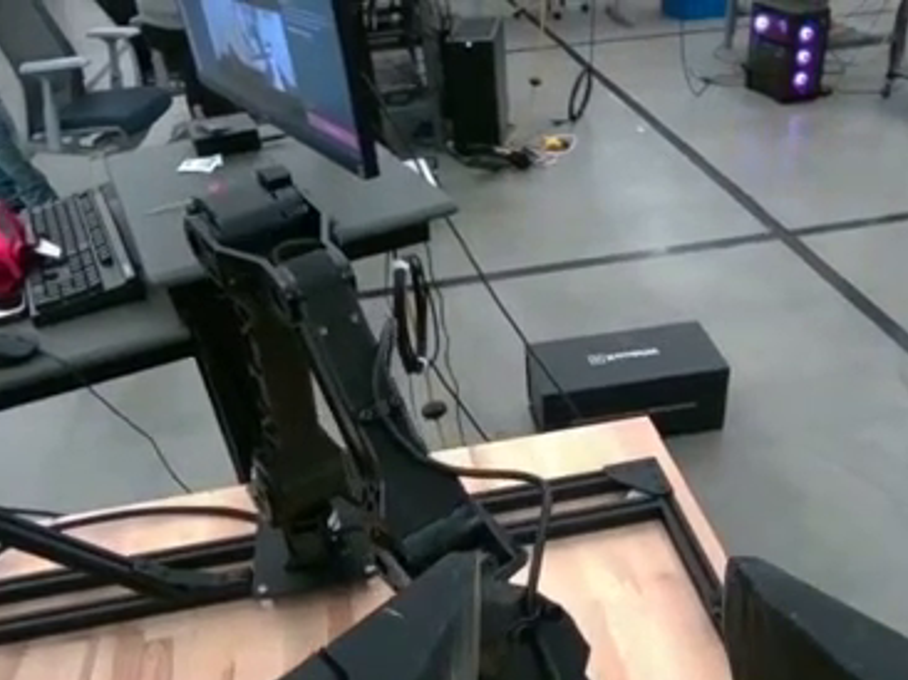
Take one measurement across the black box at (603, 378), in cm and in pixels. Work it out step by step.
Real size ≈ 54.9 cm
Edges: (527, 378), (728, 378)
Apparent size = 728 − 527 = 201 px
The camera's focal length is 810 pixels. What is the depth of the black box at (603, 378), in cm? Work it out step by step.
Distance = focal length × real size / apparent size = 810 × 54.9 / 201 = 221.2 cm
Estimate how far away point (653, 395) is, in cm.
218.6
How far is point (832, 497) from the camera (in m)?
2.097
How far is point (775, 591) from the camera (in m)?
0.091
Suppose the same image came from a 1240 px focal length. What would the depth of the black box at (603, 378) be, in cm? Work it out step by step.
Distance = focal length × real size / apparent size = 1240 × 54.9 / 201 = 338.7 cm
